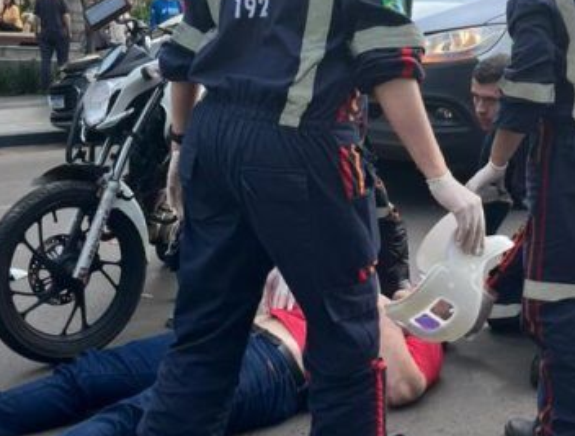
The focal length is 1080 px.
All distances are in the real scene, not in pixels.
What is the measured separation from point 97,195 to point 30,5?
24.4m

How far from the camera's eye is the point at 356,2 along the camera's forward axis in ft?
8.07

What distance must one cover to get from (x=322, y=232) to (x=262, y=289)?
1.05 ft

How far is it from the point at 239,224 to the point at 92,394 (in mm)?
1209

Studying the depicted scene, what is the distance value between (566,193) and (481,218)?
66 cm

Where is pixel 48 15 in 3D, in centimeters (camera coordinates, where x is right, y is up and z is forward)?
(-329, 278, 1486)

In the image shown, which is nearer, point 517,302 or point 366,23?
point 366,23

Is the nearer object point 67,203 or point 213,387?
point 213,387

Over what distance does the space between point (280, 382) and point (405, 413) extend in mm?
514

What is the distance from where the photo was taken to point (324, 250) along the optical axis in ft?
8.19

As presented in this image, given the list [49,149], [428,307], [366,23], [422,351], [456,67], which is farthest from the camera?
[49,149]

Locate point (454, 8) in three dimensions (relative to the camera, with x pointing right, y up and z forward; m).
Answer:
(0.99, 1.23, 6.30)

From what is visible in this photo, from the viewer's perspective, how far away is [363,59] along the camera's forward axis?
248 centimetres

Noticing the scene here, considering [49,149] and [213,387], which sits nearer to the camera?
[213,387]

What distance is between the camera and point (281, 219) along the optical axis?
2479 millimetres

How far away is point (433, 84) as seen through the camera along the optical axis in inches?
245

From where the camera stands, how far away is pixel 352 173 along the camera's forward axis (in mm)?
2519

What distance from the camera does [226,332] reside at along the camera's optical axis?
2655 millimetres

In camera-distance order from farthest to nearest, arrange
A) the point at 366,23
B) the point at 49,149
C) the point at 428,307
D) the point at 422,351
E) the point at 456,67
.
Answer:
the point at 49,149, the point at 456,67, the point at 422,351, the point at 428,307, the point at 366,23

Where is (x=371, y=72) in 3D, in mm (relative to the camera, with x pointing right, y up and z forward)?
(194, 335, 2477)

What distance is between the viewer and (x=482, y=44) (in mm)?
6193

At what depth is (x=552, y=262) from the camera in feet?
10.8

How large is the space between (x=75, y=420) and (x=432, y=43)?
348 centimetres
